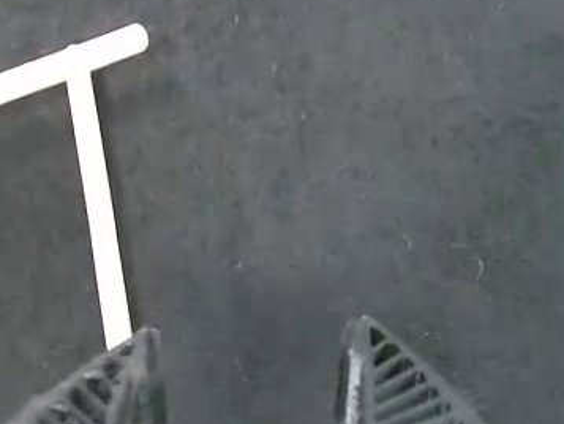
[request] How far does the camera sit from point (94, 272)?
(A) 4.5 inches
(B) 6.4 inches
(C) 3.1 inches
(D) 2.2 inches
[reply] (B)
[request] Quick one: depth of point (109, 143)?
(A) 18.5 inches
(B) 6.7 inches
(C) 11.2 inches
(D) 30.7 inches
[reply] (B)
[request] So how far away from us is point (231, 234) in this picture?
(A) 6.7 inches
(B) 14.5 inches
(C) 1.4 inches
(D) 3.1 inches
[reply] (A)
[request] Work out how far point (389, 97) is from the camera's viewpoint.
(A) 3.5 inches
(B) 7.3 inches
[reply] (B)
